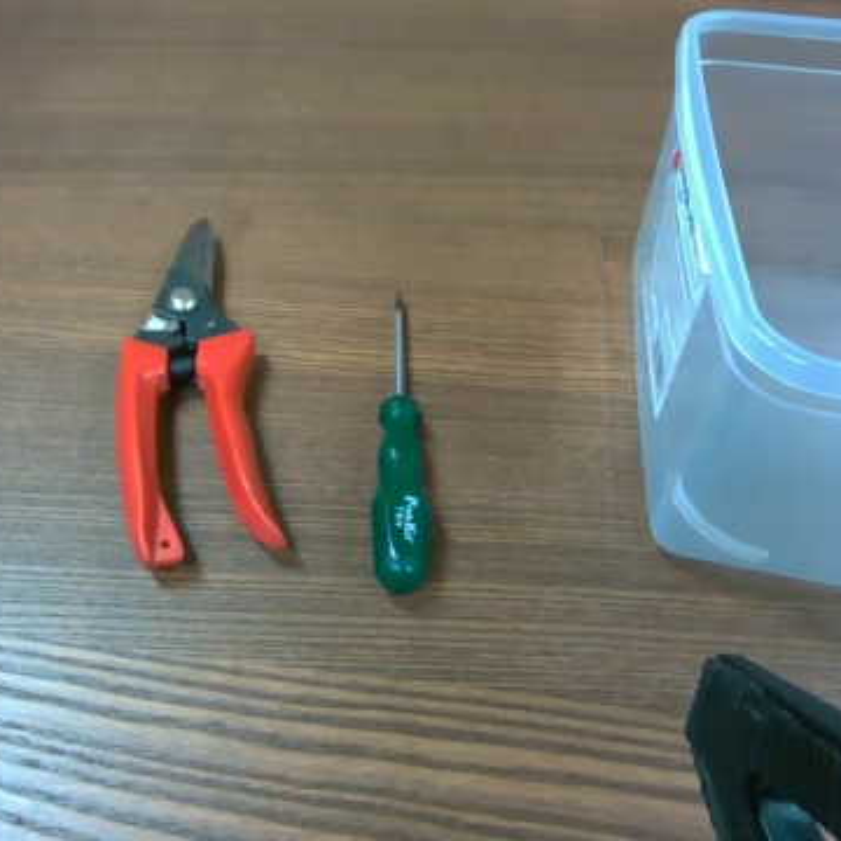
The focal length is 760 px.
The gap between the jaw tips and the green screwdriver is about 153mm.
